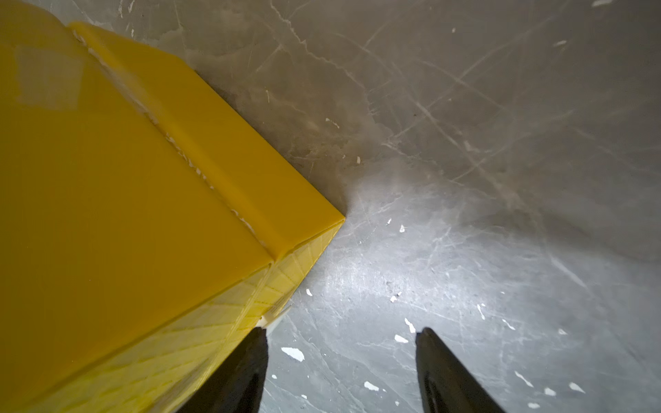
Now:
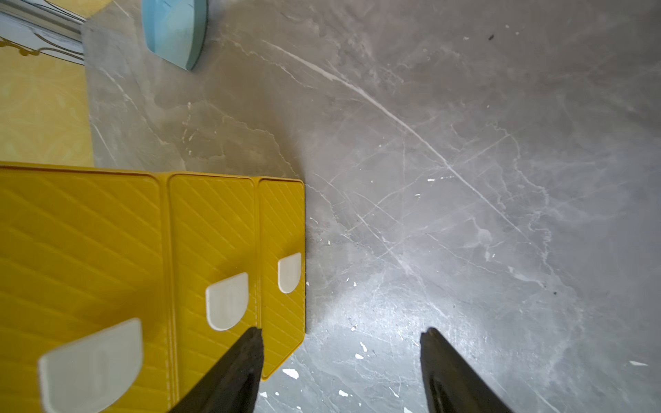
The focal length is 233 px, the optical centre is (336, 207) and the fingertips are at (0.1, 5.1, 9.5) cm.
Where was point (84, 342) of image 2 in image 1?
out of view
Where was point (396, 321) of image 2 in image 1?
[475, 289]
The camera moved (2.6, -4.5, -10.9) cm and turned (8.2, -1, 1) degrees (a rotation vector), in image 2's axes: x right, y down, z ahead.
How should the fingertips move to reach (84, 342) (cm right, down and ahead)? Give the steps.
Match in image 1: out of view, so can't triangulate
Estimated depth ≈ 11.5 cm
Right of the camera ≈ -12.5 cm
Down from the camera ≈ 6.2 cm
From the fingertips = (right, down, depth) - fingertips = (-12.5, 6.2, 11.5) - (0.1, 5.1, 9.5) = (-12.6, 1.1, 2.0) cm
Between the fingers? no
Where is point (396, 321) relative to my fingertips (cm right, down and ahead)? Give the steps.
Match in image 1: (475, 289)
Lens distortion: small
Corrected for the turn = (475, 289) rotated by (-8.2, 1, -1) degrees = (492, 327)
Disparity in x = 492 - 396 = 96 px
Pixels from centre = 492 - 336 = 156 px
Depth = (focal length × move right - pixels from centre × move ahead) / disparity = (233 × 2.6 - 156 × (-10.9)) / 96 = (605.8 - (-1700.4)) / 96 = 2306.2 / 96 = 24.0 cm
Right of the camera ≈ 6.1 cm
Down from the camera ≈ 11.0 cm
From the fingertips = (right, down, depth) - fingertips = (6.1, 11.0, 24.0) - (0.1, 5.1, 9.5) = (6.0, 5.9, 14.5) cm
Between the fingers? no
